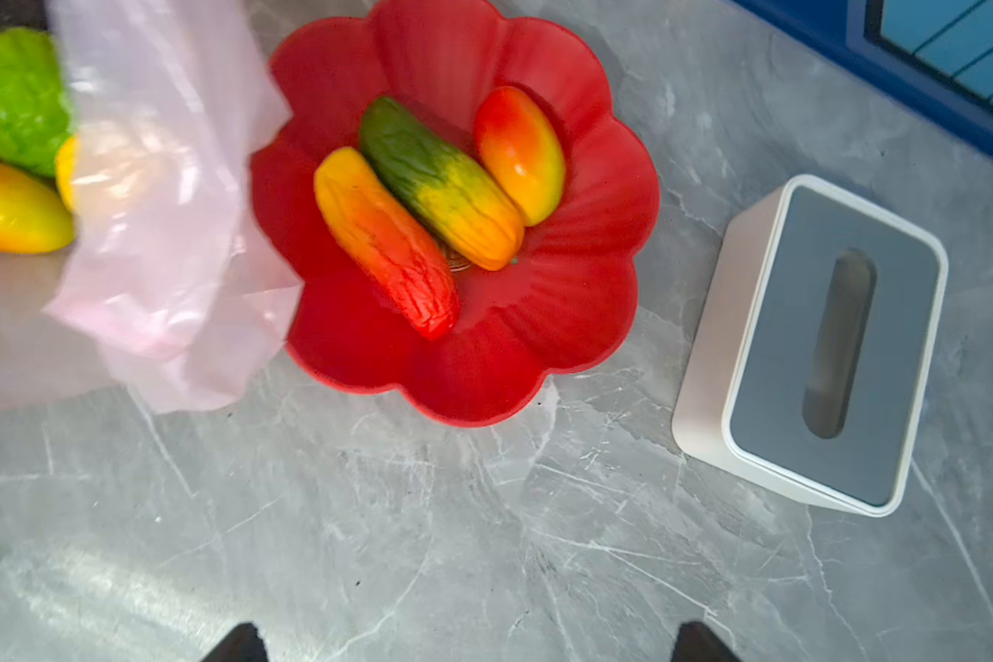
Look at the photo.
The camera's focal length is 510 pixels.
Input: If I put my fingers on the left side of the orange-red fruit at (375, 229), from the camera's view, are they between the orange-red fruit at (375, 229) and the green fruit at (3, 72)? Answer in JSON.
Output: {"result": "yes"}
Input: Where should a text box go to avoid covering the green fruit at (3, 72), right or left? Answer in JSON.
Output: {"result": "right"}
